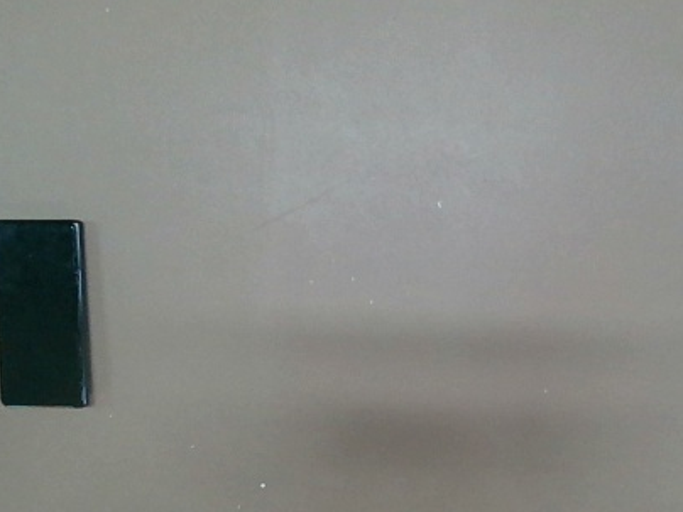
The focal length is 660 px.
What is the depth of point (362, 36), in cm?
52.1
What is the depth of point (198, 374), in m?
0.552
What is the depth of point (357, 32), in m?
0.521
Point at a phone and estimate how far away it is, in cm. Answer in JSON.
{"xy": [41, 321], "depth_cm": 54.0}
